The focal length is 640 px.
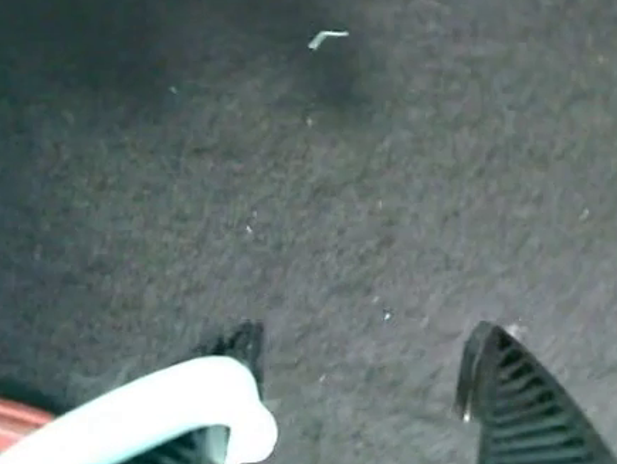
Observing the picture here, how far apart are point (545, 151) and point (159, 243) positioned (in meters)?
0.109

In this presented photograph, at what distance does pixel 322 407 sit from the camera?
19.9cm

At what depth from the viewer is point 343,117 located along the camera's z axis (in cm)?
17.3

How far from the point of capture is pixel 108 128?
0.173 meters

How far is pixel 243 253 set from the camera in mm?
184

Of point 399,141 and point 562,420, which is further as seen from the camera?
point 399,141

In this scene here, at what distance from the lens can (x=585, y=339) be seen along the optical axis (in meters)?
0.194

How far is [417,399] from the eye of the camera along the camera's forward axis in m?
0.198

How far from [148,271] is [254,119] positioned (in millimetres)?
54

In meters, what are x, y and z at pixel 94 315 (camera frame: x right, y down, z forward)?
(-0.063, 0.025, 0.188)

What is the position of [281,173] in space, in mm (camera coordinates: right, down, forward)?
(-7, -16, 177)

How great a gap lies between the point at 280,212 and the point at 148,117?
44 millimetres

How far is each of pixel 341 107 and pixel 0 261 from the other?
106mm

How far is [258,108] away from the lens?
17.2cm

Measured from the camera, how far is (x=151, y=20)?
0.165 metres

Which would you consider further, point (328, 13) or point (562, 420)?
point (328, 13)

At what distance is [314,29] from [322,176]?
0.126 feet

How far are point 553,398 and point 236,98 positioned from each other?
10.7 cm

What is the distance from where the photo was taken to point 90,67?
0.168 meters

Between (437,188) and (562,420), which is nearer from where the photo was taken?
(562,420)

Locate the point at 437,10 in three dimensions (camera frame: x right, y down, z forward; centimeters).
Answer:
(3.3, -5.6, 16.6)
